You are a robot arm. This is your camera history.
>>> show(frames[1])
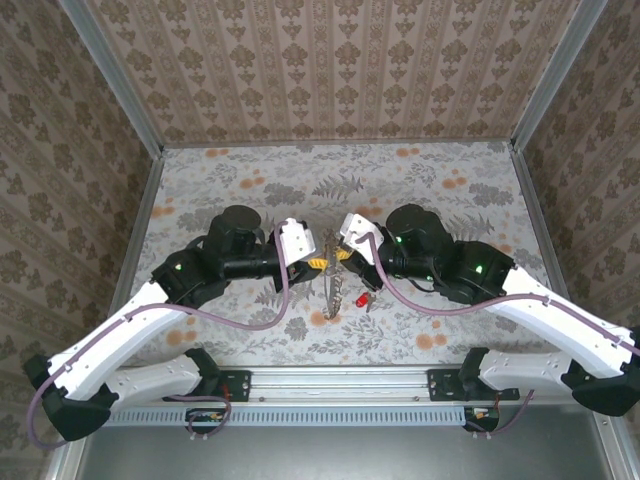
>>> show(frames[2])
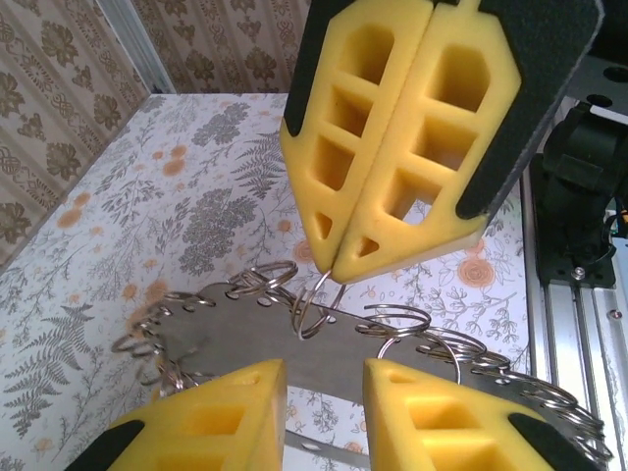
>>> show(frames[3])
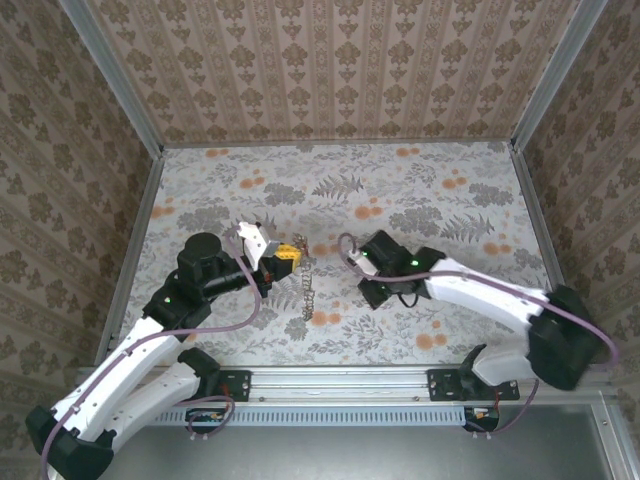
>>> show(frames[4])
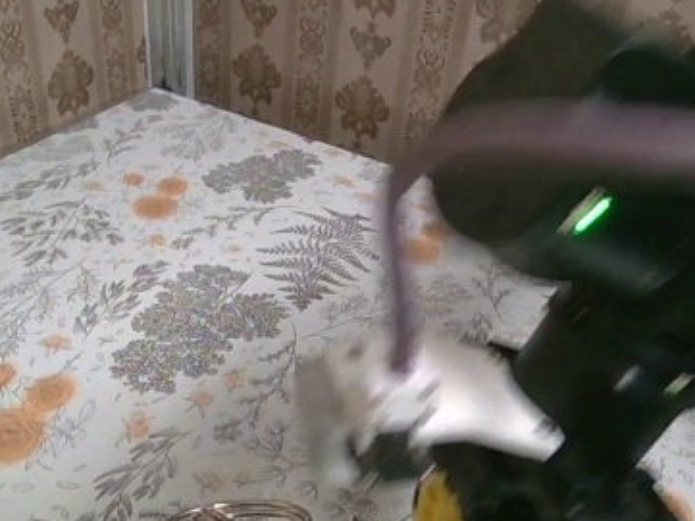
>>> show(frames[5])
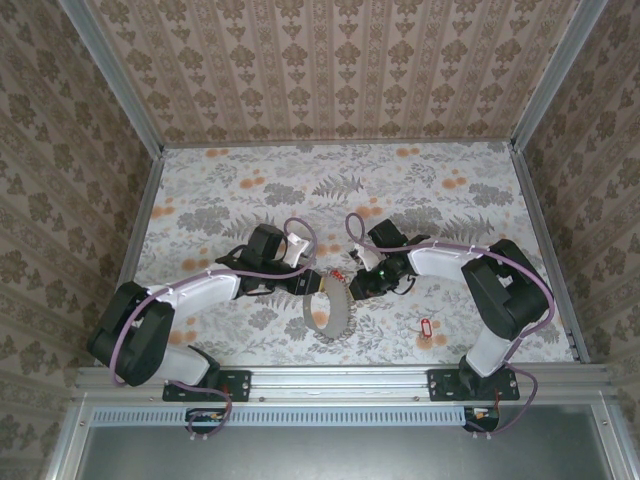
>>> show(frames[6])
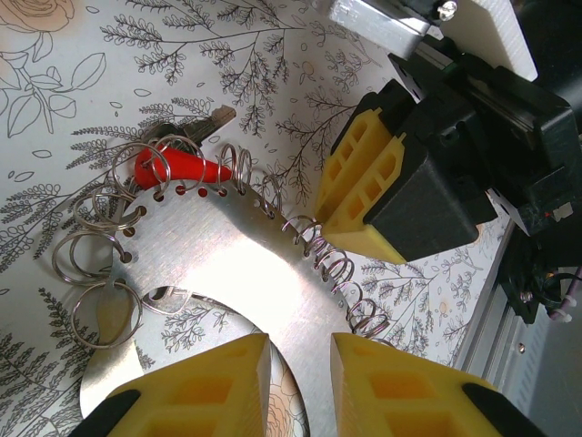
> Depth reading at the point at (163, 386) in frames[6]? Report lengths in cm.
Approximately 6.6 cm
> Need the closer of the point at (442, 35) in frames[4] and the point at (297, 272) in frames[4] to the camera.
The point at (297, 272) in frames[4]
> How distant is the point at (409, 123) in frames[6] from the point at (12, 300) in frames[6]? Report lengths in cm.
Approximately 15.7 cm
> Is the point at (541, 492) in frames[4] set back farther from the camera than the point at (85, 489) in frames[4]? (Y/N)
N
